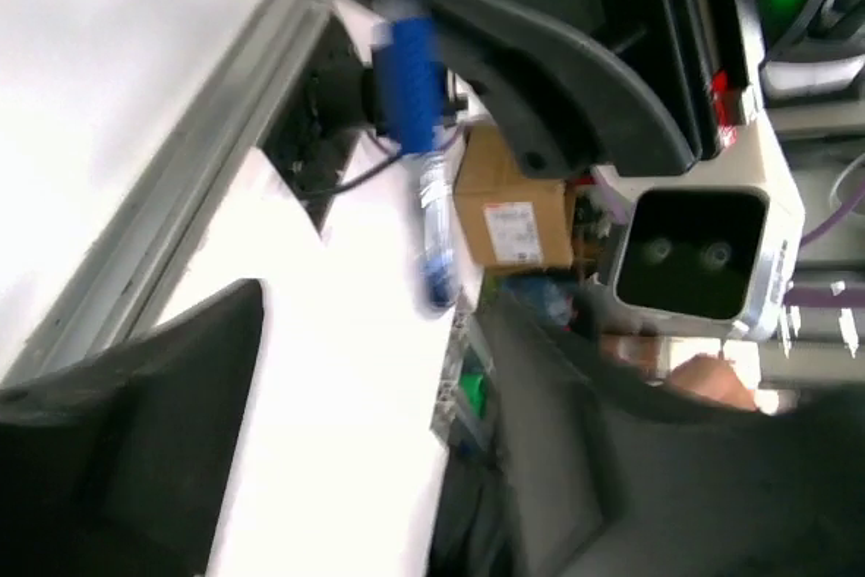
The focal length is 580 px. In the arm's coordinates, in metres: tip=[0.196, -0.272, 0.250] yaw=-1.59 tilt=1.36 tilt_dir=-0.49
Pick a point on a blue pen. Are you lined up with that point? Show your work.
Blue pen: at (407, 56)
Going straight down, the gripper lands: left of the picture
Offset right in the picture ≈ -0.027 m (as if seen from straight overhead; perspective puts the point's pixel right of the landing spot)
Offset up in the picture ≈ 0.049 m
Picture right, in the arm's axes = (cos(yaw), sin(yaw)) = (cos(-1.59), sin(-1.59)) = (-0.019, -1.000)
Picture up, in the arm's axes = (-sin(yaw), cos(yaw)) = (1.000, -0.019)
Move = offset right * picture right + offset up * picture up = -0.027 * (-0.019, -1.000) + 0.049 * (1.000, -0.019) = (0.050, 0.026) m
Goal = tip + move = (0.196, -0.272) + (0.050, 0.026) = (0.246, -0.246) m
Length of the move = sqrt(0.050^2 + 0.026^2) = 0.056 m
Lined up (within 0.02 m)? 0.056 >= 0.02, so no
